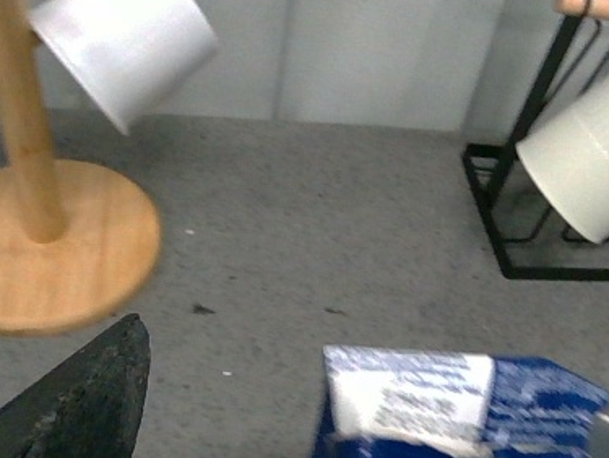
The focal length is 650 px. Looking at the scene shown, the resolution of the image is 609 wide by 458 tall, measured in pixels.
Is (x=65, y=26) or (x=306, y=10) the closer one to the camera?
(x=65, y=26)

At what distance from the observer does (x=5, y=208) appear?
404mm

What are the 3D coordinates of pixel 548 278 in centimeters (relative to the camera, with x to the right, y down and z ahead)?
(17.4, 3.5, 45.1)

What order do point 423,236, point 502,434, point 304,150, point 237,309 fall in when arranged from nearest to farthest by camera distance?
1. point 502,434
2. point 237,309
3. point 423,236
4. point 304,150

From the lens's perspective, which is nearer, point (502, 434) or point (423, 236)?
point (502, 434)

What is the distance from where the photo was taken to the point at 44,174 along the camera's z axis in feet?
1.17

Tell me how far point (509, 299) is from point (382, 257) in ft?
0.30

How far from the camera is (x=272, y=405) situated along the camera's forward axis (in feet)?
1.16

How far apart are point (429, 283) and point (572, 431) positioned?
0.978 ft

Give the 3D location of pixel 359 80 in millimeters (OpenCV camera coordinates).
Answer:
(45, -118, 514)

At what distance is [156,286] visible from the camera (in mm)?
396

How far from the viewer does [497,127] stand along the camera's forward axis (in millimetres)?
574

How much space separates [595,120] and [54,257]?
0.32 m

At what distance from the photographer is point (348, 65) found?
50.4cm

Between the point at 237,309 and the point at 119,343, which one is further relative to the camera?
the point at 237,309

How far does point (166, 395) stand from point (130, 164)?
184 millimetres

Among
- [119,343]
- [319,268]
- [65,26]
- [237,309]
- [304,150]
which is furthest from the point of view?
[304,150]

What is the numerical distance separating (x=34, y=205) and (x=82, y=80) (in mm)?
100

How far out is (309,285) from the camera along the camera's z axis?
0.42 m

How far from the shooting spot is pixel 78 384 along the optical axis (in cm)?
8.3

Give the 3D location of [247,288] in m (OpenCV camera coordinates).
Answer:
(-0.034, 0.037, 0.406)

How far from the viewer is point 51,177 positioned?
14.23 inches

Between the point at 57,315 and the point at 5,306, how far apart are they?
0.03 metres
